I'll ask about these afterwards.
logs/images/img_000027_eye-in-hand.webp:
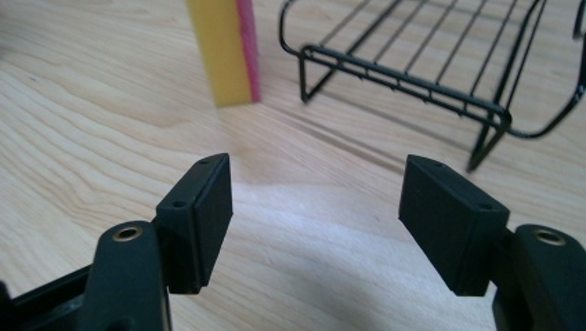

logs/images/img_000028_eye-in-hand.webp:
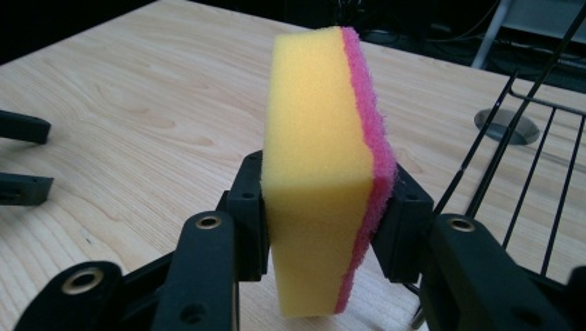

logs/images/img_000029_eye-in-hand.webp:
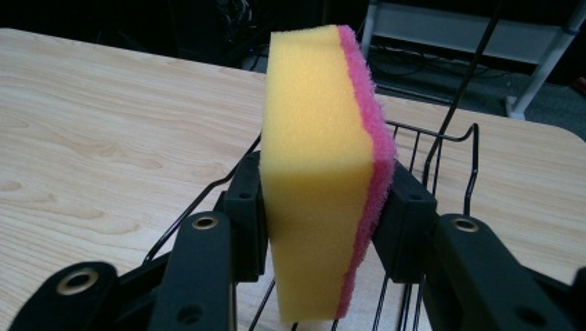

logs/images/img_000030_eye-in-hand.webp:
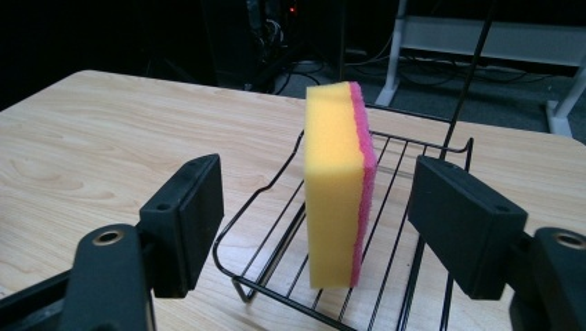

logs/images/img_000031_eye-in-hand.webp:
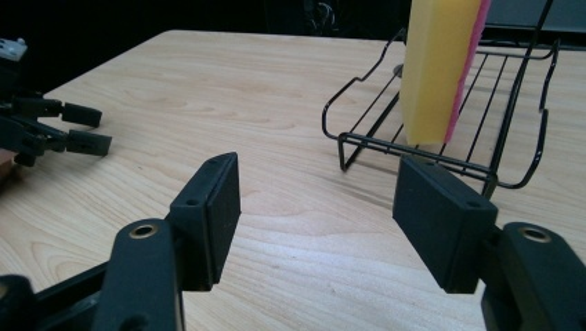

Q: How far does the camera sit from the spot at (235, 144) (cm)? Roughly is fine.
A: 32 cm
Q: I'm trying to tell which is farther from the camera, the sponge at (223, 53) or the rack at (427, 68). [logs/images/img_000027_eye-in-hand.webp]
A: the rack
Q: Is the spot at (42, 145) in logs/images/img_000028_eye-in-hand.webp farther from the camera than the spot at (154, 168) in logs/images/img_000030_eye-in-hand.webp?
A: no
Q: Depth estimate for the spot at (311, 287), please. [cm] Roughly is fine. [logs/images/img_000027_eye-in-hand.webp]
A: 13 cm
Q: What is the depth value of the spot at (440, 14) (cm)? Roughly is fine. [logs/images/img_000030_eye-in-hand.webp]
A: 141 cm
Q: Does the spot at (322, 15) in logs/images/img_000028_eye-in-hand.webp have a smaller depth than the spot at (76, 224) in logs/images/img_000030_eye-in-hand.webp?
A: no
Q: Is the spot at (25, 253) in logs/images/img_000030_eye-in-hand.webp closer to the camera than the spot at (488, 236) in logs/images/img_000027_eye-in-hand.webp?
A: no
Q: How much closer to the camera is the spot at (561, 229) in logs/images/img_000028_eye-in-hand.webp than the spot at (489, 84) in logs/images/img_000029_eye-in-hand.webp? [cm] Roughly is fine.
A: 143 cm
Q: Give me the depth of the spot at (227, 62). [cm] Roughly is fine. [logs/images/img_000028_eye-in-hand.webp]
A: 36 cm
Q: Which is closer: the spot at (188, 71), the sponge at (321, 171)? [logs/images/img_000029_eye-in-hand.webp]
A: the sponge at (321, 171)
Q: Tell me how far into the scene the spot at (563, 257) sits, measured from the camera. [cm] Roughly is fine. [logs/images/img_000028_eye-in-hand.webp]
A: 18 cm
